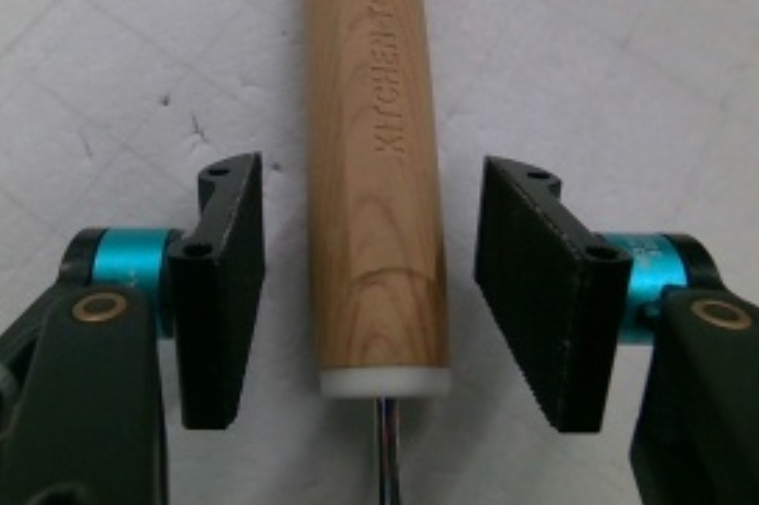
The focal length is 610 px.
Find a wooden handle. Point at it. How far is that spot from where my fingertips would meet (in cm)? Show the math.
Where the fingertips would meet: at (367, 218), depth ≈ 11.4 cm
Wooden handle: at (378, 288), depth ≈ 8.9 cm
Ahead = object depth − fingertip depth = 8.9 − 11.4 = -2.5 cm
Right of the fingertips ≈ 0.0 cm
Down from the fingertips ≈ 0.9 cm
Straight-line distance = √(ahead² + right² + down²) = √((-2.5)² + 0.0² + 0.9²) = 2.7 cm
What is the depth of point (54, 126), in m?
0.114
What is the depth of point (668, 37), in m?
0.131
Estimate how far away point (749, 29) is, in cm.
13.4
